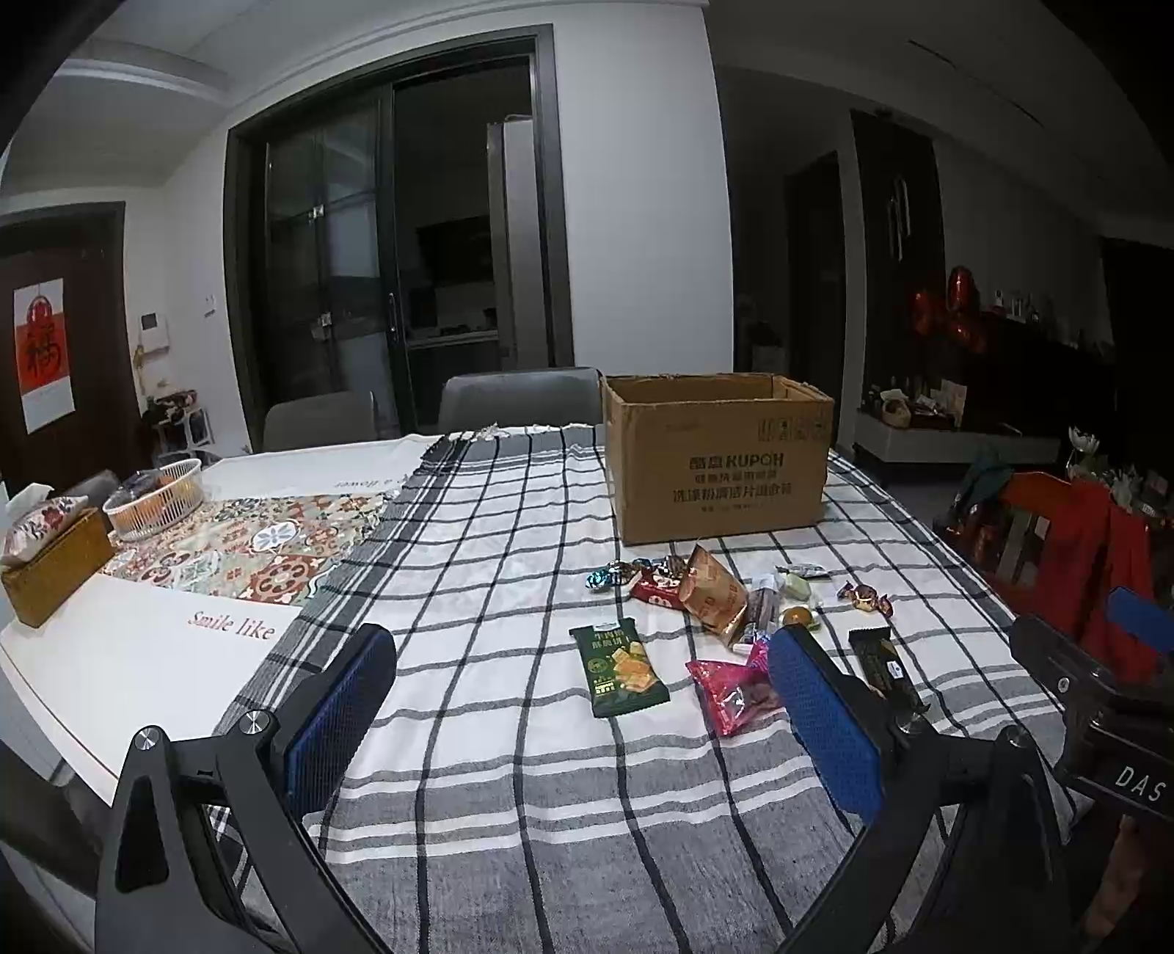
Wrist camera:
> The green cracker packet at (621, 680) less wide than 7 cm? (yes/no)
yes
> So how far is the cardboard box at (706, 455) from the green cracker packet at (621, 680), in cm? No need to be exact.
24 cm
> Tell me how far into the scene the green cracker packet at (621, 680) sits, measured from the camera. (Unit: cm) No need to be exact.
The camera is 29 cm from the green cracker packet at (621, 680).
